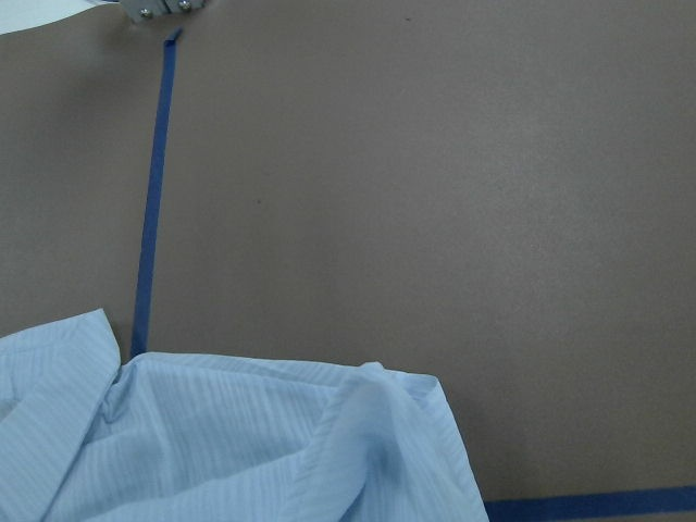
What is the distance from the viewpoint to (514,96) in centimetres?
32.3

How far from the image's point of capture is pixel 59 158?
371 millimetres

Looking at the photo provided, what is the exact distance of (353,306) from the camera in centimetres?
28.3

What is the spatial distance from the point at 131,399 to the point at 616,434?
250mm

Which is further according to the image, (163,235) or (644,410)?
(163,235)

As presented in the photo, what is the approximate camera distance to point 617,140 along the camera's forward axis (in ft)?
0.97

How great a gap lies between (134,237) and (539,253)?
0.25m

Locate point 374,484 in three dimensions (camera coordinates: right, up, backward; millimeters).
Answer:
(12, -108, -240)

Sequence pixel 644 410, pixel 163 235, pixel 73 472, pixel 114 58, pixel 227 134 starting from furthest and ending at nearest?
pixel 114 58 > pixel 227 134 > pixel 163 235 > pixel 73 472 > pixel 644 410

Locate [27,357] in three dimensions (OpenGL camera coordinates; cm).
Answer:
(-19.6, -6.0, -30.5)

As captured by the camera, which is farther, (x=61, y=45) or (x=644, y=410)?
(x=61, y=45)

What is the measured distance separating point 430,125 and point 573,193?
98mm

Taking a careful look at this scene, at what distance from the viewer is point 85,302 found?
0.32 meters

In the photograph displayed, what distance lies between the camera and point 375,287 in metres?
0.28

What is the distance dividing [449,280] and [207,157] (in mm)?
186

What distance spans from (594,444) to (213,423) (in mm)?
189

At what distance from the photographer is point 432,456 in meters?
0.24

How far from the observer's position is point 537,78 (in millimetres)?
325

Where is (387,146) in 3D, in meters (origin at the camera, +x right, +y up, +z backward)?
(0.025, 0.073, -0.324)

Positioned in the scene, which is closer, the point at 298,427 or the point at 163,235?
the point at 298,427

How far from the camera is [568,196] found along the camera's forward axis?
288mm

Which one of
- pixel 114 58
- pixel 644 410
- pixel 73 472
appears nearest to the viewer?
pixel 644 410

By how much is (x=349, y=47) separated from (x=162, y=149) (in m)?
0.15
